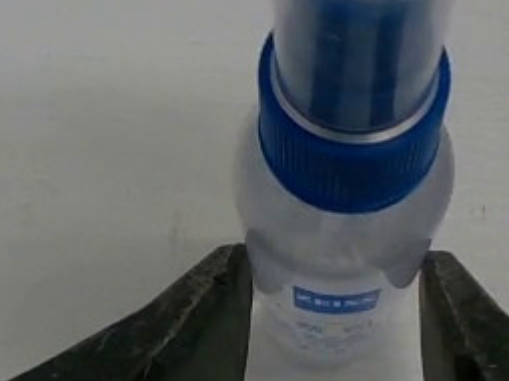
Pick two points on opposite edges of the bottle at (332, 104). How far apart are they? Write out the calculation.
True span ~ 2.4 cm
Endpoints: (258, 100), (444, 111)
Apparent span = sqrt((444 - 258)**2 + (111 - 100)**2) = 186 px
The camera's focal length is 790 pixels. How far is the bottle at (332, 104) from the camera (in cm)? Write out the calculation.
Distance from the camera = focal length * true span / apparent span = 790 * 2.4 / 186 = 10.2 cm
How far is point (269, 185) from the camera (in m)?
0.103
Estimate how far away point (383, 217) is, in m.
0.105
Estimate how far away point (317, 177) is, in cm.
9.6
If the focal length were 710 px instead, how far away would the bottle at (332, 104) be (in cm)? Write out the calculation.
Distance from the camera = focal length * true span / apparent span = 710 * 2.4 / 186 = 9.2 cm
